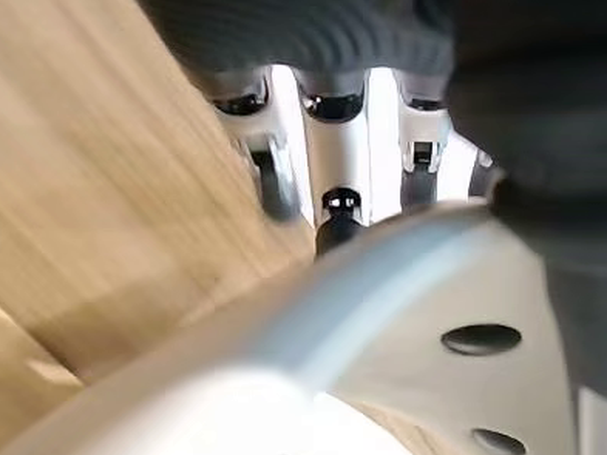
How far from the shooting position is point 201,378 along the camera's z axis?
6.8cm

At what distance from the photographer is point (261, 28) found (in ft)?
0.257

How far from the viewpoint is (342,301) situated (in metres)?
0.073

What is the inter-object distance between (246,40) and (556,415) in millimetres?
95

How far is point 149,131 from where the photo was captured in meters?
0.147

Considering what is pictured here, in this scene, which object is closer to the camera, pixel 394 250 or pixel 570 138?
pixel 570 138

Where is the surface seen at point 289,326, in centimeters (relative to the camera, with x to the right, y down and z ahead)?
(-0.2, 1.5, 7.1)

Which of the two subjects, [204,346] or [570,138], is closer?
[570,138]

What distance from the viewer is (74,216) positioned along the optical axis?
0.154 meters

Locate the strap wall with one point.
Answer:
(379, 369)

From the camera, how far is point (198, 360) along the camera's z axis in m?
0.070

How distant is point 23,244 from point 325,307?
120 mm

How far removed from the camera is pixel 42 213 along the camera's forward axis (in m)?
0.153

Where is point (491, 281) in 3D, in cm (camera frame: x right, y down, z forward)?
(3.1, 0.8, 7.1)

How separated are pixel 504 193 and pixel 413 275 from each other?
0.062 feet

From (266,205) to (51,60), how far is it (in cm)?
6.6

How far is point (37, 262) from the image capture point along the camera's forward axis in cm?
15.8

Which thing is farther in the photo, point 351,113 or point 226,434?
point 351,113
